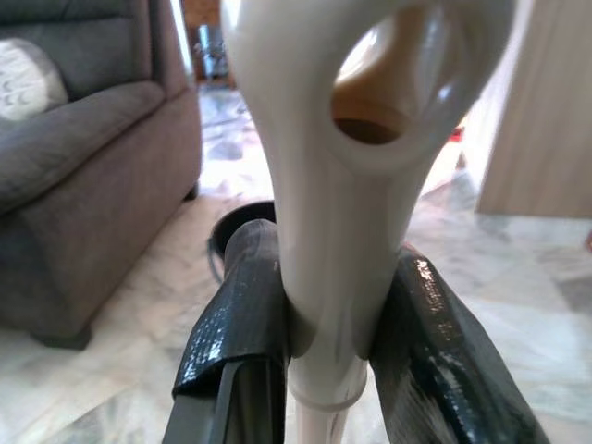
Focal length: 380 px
Q1. What depth does the camera see the point at (74, 173) at, in mm? Roughly is fine. Digits only.
A1. 847

Q2. What's the camera depth reading for the point at (502, 134), in mm? Roughly is fine. Digits only.
A2. 1204

Q3. Work out how far the point at (143, 429) is from the camera's viewpoint. Answer in mm. Roughly is fine. Digits only.
A3. 802

Q4. Report the depth value at the point at (538, 26). Answer in mm. Roughly is fine. Digits only.
A4. 1006

